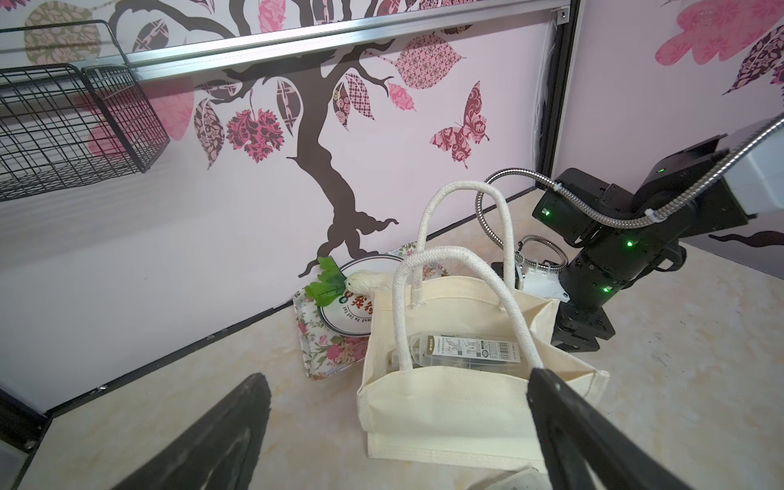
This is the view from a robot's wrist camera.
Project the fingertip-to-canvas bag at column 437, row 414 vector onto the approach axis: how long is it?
around 106 mm
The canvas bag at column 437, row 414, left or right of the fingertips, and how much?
42 mm right
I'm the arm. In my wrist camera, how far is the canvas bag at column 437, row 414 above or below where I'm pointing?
183 mm down
